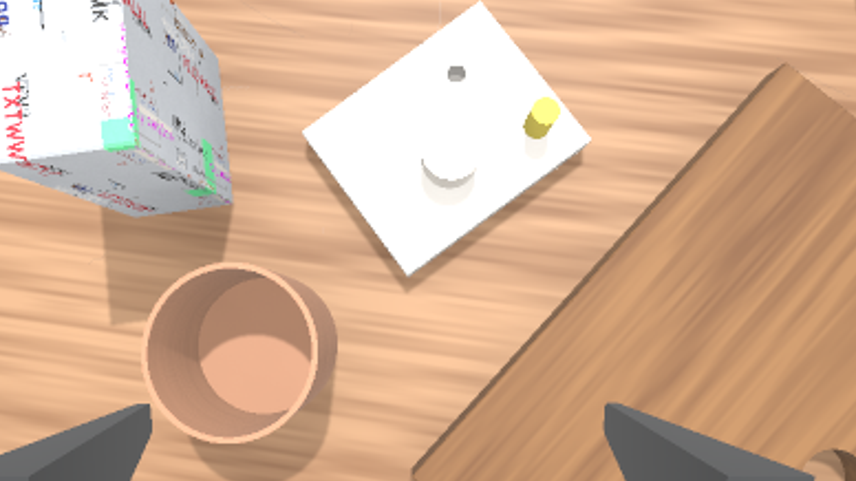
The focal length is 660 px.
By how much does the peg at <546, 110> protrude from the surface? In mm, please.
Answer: 17 millimetres
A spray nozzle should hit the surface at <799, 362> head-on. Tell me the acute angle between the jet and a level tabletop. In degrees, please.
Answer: 90 deg
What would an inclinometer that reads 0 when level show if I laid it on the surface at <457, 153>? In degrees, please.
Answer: 0 deg
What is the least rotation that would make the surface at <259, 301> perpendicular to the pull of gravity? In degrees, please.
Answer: 0 deg
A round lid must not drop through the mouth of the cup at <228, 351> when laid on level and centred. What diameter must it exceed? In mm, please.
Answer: 46 millimetres
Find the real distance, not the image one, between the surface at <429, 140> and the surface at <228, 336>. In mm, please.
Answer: 94 millimetres
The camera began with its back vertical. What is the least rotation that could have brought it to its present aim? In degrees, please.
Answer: 83 deg
